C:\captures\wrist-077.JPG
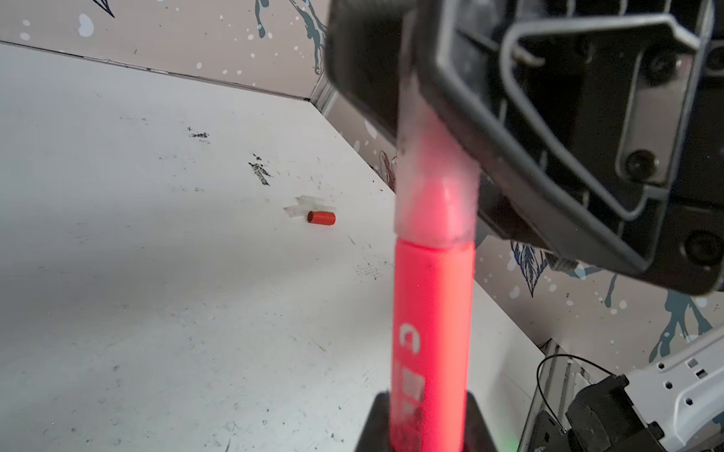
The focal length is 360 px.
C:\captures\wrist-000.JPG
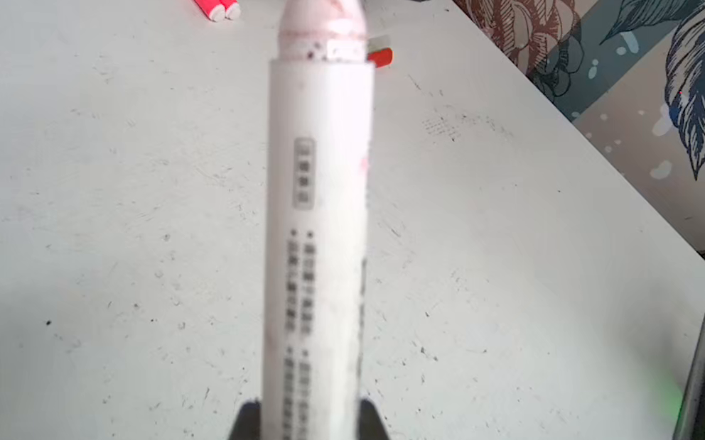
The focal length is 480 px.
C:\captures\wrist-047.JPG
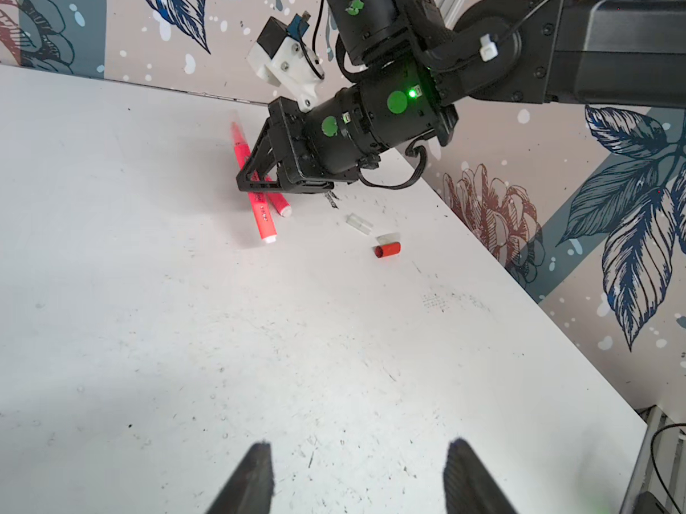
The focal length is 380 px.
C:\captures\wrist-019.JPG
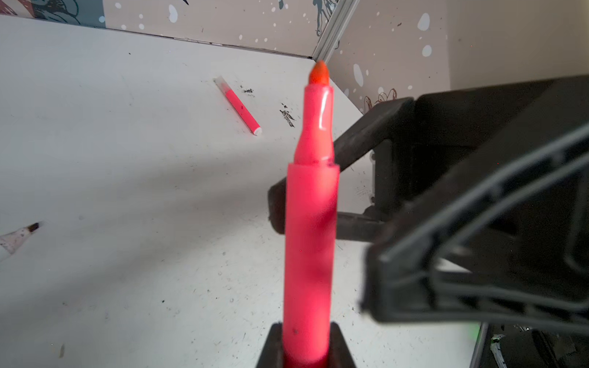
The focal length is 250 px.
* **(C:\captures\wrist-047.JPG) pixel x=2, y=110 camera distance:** 0.388 m
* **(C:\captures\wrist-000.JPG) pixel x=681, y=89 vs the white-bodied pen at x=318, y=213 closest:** the white-bodied pen at x=318, y=213
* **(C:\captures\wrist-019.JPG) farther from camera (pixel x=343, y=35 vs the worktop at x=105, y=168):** pixel x=343, y=35
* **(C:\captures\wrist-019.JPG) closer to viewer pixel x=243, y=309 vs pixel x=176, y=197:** pixel x=243, y=309
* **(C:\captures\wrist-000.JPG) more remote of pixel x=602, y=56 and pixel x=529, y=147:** pixel x=602, y=56
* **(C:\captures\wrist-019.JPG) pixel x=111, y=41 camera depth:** 0.409 m
